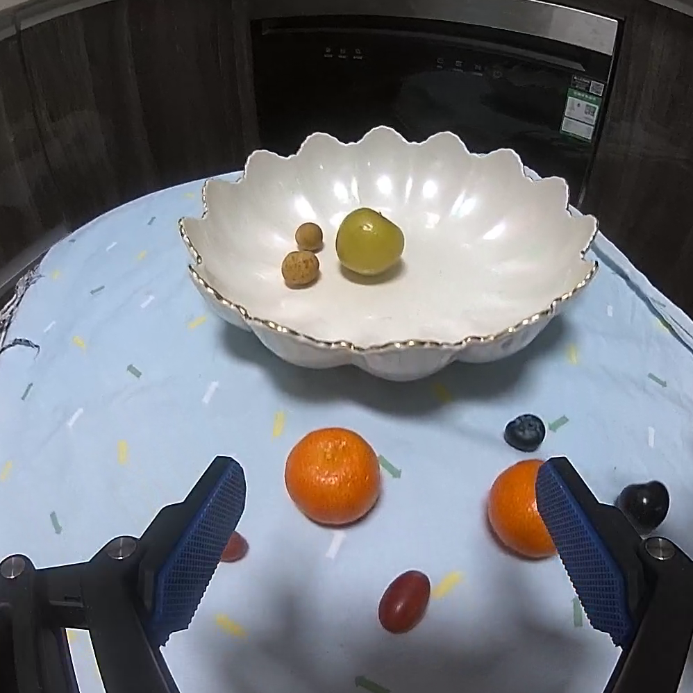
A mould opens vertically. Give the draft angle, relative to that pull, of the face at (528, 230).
39 degrees
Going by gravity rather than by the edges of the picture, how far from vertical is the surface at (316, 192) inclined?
44 degrees
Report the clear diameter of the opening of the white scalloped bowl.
271 mm
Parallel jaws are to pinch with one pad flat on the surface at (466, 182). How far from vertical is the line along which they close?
49 degrees
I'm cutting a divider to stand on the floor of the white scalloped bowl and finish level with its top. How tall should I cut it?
61 mm
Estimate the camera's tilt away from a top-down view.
43 degrees
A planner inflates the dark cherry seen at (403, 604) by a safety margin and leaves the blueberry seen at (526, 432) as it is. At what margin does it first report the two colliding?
86 mm
